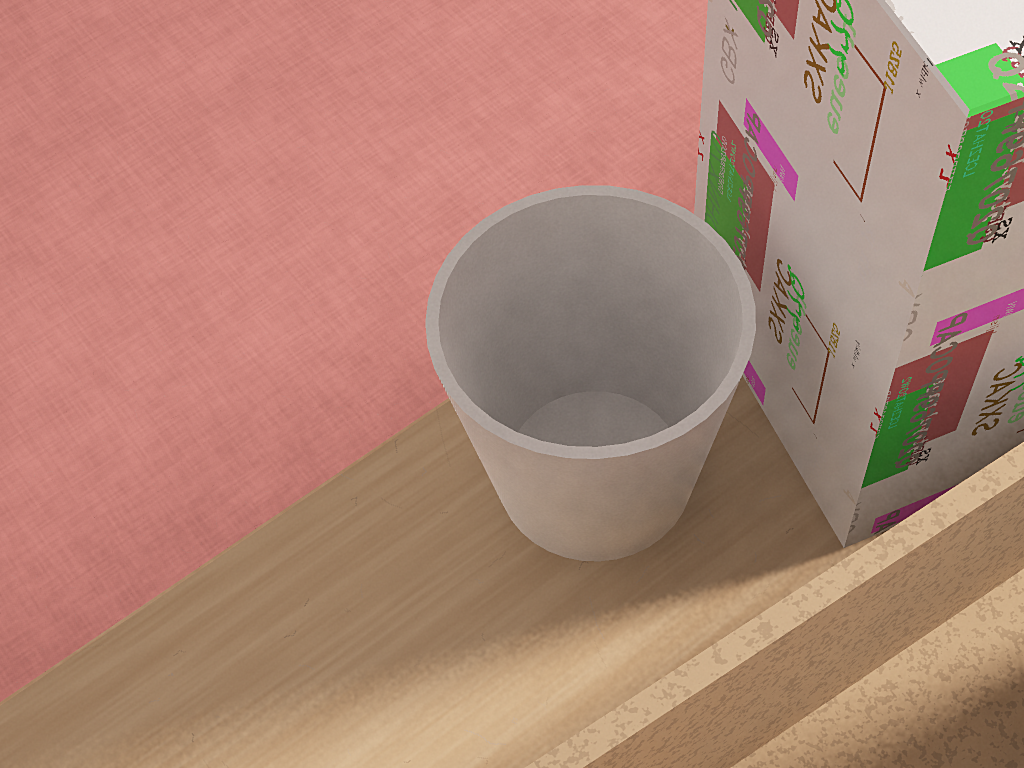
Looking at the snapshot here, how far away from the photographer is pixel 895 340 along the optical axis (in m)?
0.32

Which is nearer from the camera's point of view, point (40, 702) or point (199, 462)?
point (40, 702)

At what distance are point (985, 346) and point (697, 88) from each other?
140.0cm

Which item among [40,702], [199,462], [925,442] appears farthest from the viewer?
[199,462]

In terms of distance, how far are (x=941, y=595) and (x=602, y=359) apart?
0.11 meters

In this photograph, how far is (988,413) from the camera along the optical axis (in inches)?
14.21

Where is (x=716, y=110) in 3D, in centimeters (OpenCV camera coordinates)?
(4.9, -6.6, 36.8)

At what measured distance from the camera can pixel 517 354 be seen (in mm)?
398

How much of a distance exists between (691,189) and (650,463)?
1308 mm

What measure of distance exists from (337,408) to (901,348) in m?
1.21

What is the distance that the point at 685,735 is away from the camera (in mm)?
320

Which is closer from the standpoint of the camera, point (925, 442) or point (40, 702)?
point (925, 442)

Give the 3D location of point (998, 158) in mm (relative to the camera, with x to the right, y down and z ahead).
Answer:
(86, -40, 269)

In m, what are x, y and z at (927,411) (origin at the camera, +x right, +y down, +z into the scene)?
(0.094, 0.006, 0.346)

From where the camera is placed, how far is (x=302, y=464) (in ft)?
4.82

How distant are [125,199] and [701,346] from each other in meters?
1.37

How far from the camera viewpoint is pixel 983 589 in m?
0.38

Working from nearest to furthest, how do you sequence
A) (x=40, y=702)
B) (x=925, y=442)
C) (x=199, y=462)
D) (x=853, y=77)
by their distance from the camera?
(x=853, y=77) < (x=925, y=442) < (x=40, y=702) < (x=199, y=462)

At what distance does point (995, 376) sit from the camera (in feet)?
1.13

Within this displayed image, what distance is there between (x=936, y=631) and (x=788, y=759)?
0.05 m

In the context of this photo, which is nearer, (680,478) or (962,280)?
(962,280)

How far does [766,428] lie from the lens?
0.42m

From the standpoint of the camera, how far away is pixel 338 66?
5.709ft
